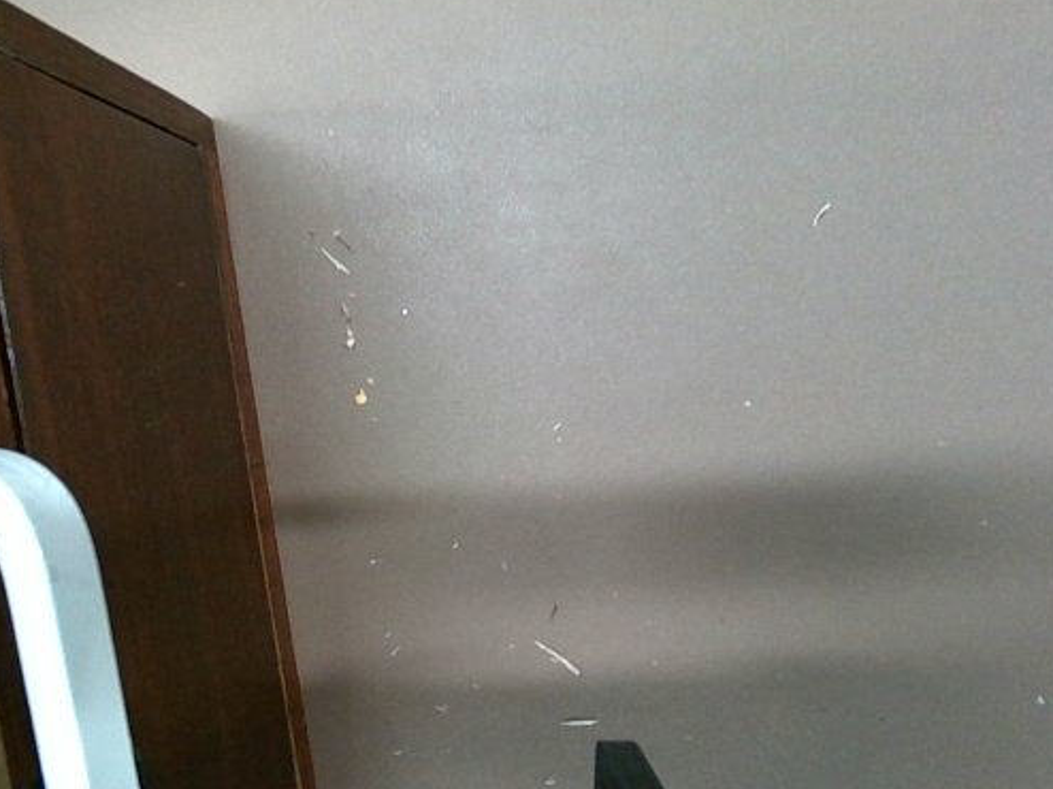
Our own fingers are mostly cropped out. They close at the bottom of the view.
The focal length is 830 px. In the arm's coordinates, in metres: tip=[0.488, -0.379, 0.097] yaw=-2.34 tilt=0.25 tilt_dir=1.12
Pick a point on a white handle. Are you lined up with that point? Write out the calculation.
White handle: at (26, 512)
Going straight down, the gripper lands at: (451, 597)
Offset right in the picture ≈ -0.032 m
Offset up in the picture ≈ 0.063 m
Picture right, in the arm's axes = (cos(yaw), sin(yaw)) = (cos(-2.34), sin(-2.34)) = (-0.696, -0.718)
Picture up, in the arm's axes = (-sin(yaw), cos(yaw)) = (0.718, -0.696)
Move = offset right × picture right + offset up × picture up = -0.032 × (-0.696, -0.718) + 0.063 × (0.718, -0.696) = (0.068, -0.021) m
Goal = tip + move = (0.488, -0.379) + (0.068, -0.021) = (0.556, -0.400) m
Distance to move = √(0.068² + (-0.021)²) = 0.071 m
Lined up (within 0.02 m)? 0.071 ≥ 0.02, so no
